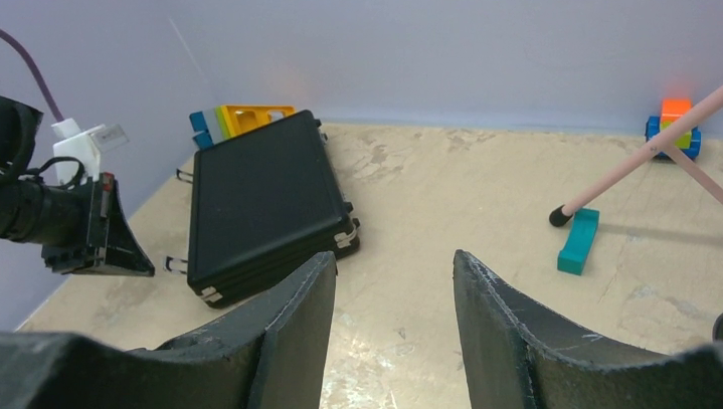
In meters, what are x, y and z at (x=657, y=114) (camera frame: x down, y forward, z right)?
(-0.122, 0.556, 0.399)

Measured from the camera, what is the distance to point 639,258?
1.420 feet

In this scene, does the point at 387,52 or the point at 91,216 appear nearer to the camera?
the point at 91,216

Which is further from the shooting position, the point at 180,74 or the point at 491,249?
the point at 180,74

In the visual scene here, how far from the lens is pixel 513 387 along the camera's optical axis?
75mm

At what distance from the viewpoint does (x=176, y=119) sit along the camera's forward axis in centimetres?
90.0

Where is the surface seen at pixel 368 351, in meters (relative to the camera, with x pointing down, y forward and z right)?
(0.155, 0.459, 0.008)

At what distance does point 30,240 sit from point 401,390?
38.1 cm

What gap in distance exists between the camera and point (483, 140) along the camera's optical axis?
0.65 m

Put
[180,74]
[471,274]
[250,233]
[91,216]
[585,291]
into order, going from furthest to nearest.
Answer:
1. [180,74]
2. [250,233]
3. [91,216]
4. [585,291]
5. [471,274]

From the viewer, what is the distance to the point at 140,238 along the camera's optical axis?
731 mm

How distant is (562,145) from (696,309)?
0.911ft

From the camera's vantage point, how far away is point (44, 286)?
734 millimetres

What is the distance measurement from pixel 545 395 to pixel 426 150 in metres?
0.62

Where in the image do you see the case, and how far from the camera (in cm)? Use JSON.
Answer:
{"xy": [257, 202], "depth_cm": 59.7}

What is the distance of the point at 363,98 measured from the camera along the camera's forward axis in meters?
0.78

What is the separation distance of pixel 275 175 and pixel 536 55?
0.40 metres

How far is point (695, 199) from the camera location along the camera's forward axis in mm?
460
